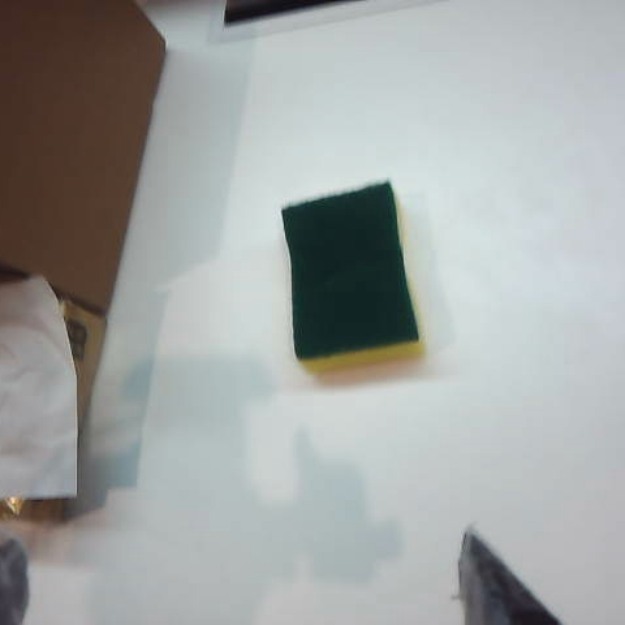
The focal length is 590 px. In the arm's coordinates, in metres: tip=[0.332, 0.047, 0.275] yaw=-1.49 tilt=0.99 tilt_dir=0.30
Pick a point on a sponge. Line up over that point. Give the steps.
Sponge: pixel (352, 298)
Where the gripper would land: (429, 559)
Error right in the picture ≈ -0.030 m
Error up in the picture ≈ 0.134 m
Picture right, in the arm's axes = (cos(yaw), sin(yaw)) = (cos(-1.49), sin(-1.49)) = (0.081, -0.997)
Picture up, in the arm's axes = (-sin(yaw), cos(yaw)) = (0.997, 0.081)
Move = error right × picture right + error up × picture up = -0.030 × (0.081, -0.997) + 0.134 × (0.997, 0.081) = (0.131, 0.041) m
Target = tip + move = (0.332, 0.047) + (0.131, 0.041) = (0.463, 0.088) m
Distance to move = √(0.131² + 0.041²) = 0.137 m
Lined up before the move (within 0.02 m)? 0.137 ≥ 0.02, so no
